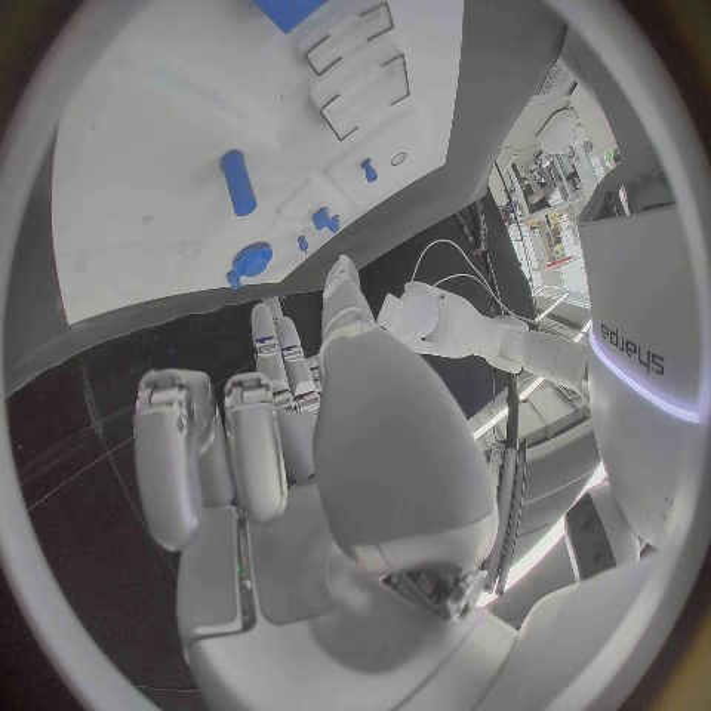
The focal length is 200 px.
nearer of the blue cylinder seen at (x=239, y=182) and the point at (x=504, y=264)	The blue cylinder seen at (x=239, y=182)
